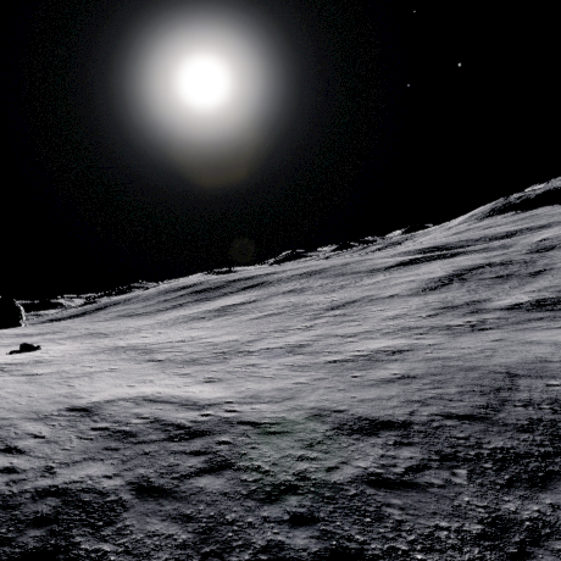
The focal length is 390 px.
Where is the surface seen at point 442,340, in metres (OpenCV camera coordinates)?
(8.09, 3.16, 20.23)

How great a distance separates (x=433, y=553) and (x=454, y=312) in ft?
68.2

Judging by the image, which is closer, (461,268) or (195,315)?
(461,268)

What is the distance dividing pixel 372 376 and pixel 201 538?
33.9 feet

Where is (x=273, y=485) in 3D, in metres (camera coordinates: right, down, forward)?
(-0.19, 5.07, 9.35)

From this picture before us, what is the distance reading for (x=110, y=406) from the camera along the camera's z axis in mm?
14895

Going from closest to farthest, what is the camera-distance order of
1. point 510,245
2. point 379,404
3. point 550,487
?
point 550,487
point 379,404
point 510,245

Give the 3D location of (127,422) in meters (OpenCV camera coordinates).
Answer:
(-5.49, 5.13, 13.36)

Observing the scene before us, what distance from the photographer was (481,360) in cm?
1661

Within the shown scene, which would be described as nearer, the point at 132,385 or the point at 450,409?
the point at 450,409

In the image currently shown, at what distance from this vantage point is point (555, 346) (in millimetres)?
17003

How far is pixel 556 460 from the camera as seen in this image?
31.3 feet

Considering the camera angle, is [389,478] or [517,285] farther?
[517,285]

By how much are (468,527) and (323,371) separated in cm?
1034

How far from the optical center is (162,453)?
36.8 feet

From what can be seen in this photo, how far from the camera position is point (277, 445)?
447 inches

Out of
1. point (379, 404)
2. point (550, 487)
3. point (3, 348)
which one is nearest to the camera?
point (550, 487)

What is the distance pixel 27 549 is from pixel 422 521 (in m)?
8.18

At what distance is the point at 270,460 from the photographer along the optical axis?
1054 centimetres

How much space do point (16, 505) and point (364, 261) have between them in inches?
3000

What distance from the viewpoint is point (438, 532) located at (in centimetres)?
770

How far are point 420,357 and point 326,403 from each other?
19.8ft

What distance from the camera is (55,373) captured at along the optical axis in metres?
20.4
